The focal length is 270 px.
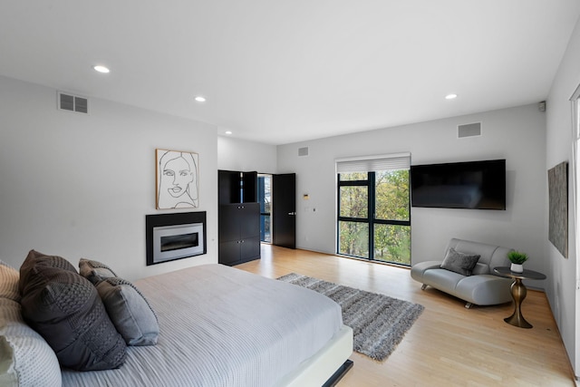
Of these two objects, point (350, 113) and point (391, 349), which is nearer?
point (391, 349)

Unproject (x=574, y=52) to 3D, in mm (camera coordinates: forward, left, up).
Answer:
(2213, -2365, 1177)

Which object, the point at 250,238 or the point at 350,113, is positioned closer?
the point at 350,113

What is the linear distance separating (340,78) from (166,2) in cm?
188

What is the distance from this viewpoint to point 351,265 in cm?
547

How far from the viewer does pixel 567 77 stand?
247 cm

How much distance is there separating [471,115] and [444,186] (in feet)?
4.11

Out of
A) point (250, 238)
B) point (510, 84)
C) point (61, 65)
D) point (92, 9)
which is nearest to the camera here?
point (92, 9)

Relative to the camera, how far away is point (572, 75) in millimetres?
2289

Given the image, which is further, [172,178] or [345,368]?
[172,178]

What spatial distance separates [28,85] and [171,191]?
6.89 ft

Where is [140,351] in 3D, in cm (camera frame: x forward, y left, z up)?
(143, 81, -85)

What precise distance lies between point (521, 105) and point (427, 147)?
1.41m

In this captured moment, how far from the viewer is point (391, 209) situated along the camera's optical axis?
5523 mm

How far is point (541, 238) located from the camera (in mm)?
3945

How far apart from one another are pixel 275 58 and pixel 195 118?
2566 mm

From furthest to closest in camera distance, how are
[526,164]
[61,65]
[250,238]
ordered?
[250,238] > [526,164] > [61,65]

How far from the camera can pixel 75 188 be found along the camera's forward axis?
346 cm

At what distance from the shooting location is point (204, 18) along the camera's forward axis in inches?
78.6

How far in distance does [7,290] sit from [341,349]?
220 cm

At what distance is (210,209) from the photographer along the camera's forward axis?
4984 millimetres

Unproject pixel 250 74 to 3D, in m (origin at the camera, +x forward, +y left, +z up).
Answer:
(2.94, 0.44, 1.31)

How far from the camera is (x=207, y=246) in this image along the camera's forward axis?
493cm
